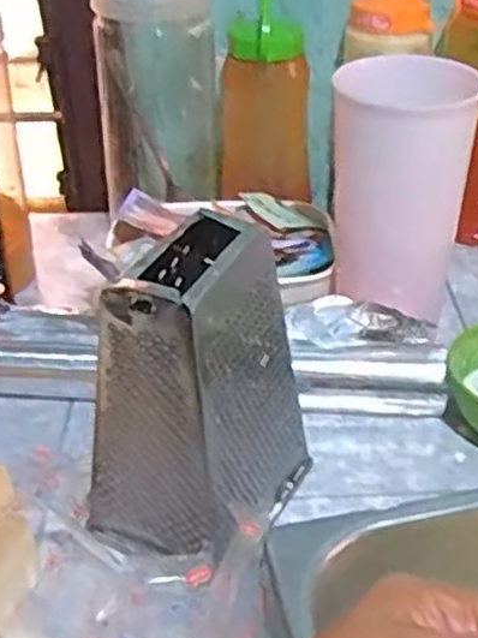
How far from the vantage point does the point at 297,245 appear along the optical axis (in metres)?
0.605

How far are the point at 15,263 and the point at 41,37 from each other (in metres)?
0.243

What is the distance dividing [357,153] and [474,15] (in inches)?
8.00

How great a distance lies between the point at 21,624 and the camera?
42.7 cm

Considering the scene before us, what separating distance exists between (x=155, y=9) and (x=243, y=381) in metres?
0.312

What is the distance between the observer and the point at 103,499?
1.498 feet

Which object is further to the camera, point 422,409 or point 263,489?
point 422,409

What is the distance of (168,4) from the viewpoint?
1.949 feet

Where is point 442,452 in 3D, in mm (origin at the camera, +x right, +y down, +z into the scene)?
(123, 80, 519)

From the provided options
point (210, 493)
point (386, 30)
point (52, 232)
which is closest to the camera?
point (210, 493)

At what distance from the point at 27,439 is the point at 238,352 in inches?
7.56

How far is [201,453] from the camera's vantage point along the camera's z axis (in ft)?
1.299

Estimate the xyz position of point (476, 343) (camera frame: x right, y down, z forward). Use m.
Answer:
(0.150, 0.015, 0.538)

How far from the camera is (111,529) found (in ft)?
1.546

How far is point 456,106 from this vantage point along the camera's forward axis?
1.549 ft

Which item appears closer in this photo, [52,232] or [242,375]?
[242,375]

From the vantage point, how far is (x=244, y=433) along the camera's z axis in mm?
431

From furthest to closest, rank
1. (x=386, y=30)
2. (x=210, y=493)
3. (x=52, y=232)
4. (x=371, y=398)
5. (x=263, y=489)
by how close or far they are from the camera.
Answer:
(x=52, y=232) > (x=386, y=30) > (x=371, y=398) > (x=263, y=489) > (x=210, y=493)

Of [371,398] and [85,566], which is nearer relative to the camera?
[85,566]

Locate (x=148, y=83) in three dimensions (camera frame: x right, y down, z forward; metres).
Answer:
(-0.074, -0.192, 0.677)

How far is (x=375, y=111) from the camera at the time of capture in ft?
1.525

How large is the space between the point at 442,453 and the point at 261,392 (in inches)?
5.59

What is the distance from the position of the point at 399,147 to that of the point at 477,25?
0.198 metres
